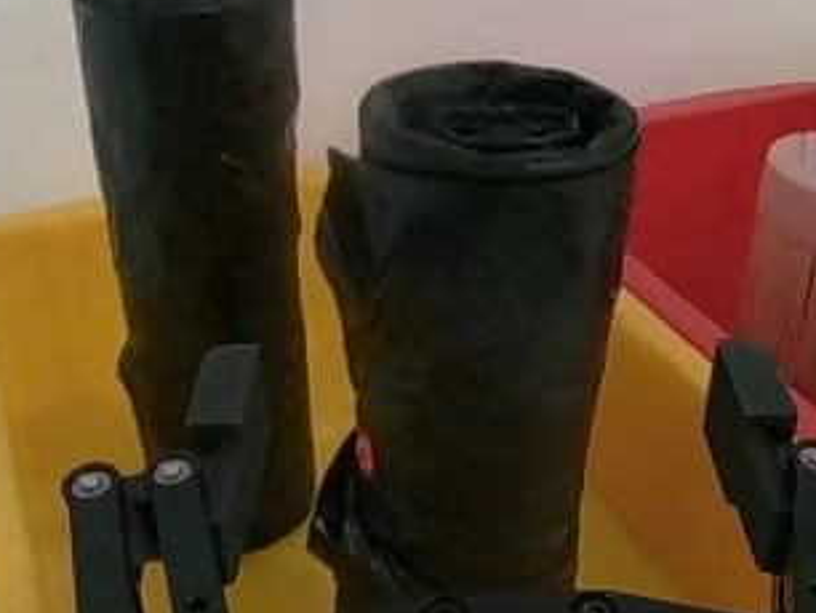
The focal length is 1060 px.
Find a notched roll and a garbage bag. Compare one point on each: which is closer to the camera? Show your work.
Notched roll: at (190, 171), depth ≈ 23.1 cm
Garbage bag: at (478, 251), depth ≈ 16.2 cm
Depths: 16.2 < 23.1
Closer: garbage bag
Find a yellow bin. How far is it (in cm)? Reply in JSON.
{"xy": [1, 441], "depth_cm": 23.7}
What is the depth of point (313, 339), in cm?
36.3
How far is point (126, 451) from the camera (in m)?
0.339
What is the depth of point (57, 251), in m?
0.331
